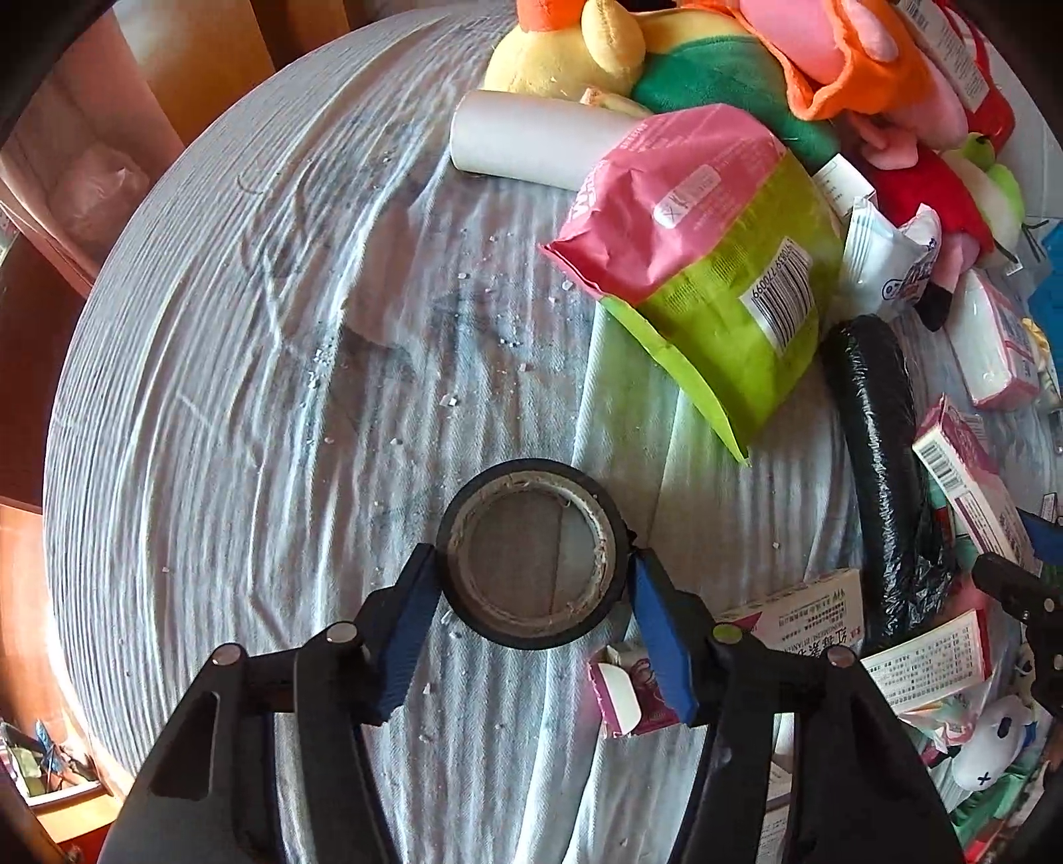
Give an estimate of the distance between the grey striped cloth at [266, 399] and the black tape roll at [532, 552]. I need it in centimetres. approx. 12.0 centimetres
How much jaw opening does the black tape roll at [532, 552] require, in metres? approx. 0.056 metres
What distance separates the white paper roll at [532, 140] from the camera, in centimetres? approx. 13.9 centimetres
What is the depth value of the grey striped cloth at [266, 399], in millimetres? approx. 139 millimetres
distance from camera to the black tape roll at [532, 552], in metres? approx. 0.129 metres
